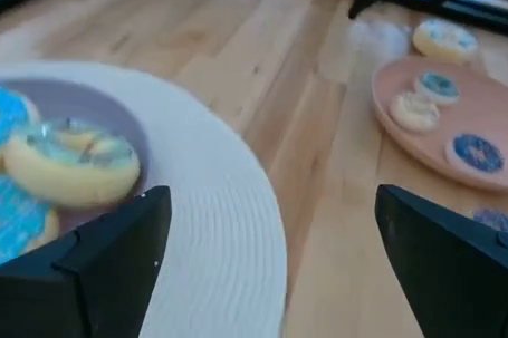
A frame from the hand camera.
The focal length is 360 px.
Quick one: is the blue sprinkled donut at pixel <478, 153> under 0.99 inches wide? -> No.
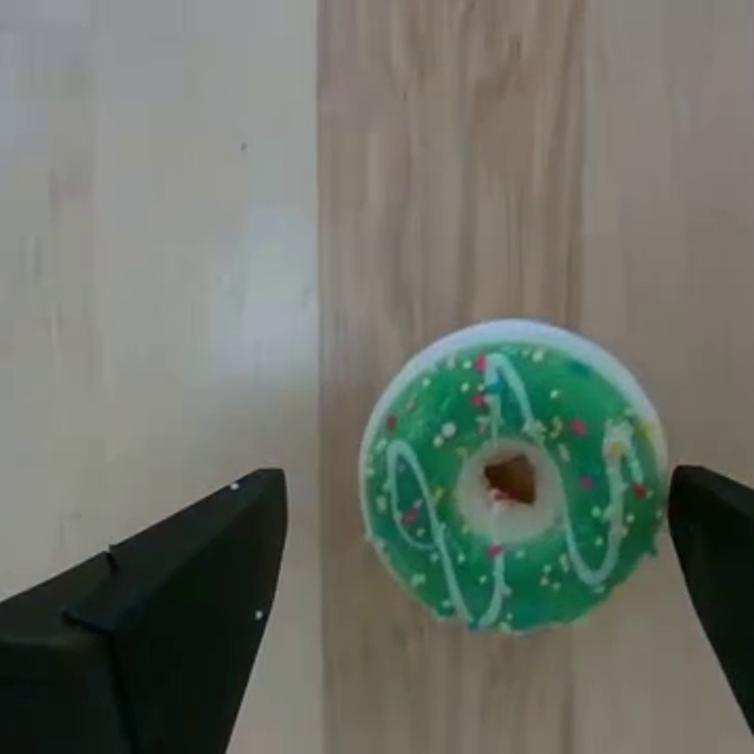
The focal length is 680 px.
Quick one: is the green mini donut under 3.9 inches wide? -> Yes.
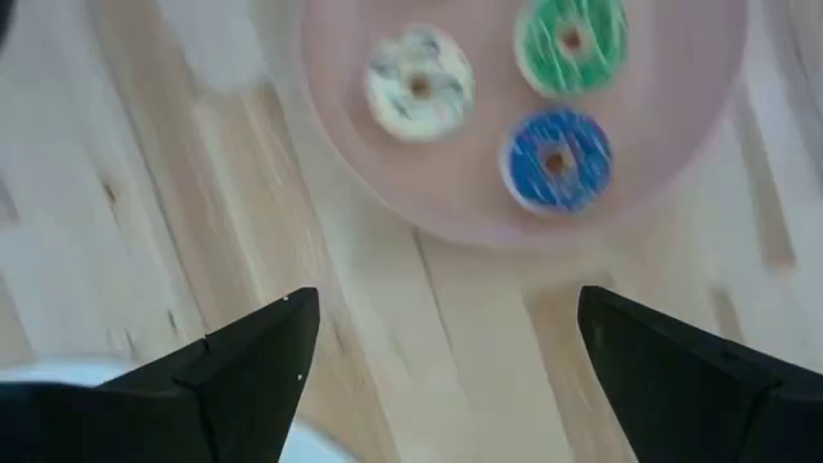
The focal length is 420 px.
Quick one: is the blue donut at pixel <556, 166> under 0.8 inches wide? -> No.
